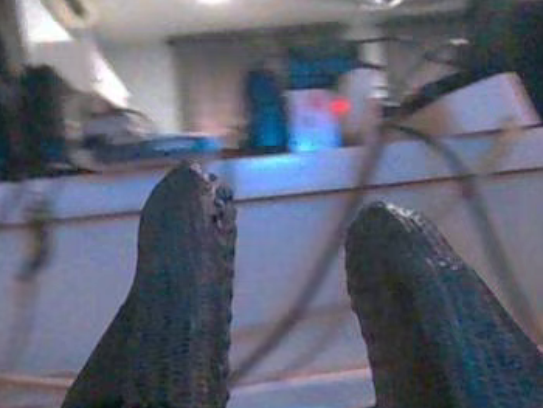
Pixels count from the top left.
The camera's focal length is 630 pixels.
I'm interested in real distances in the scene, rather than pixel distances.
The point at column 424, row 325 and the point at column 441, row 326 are 0.3 cm apart.
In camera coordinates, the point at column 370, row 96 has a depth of 56.6 cm.
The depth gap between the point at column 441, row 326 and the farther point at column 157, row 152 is 42.9 cm.
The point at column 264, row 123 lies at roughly 61.6 cm from the camera.
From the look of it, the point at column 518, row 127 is 55.1 cm from the camera.
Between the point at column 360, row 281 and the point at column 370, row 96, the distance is 49.0 cm.
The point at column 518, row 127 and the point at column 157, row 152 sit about 31.0 cm from each other.
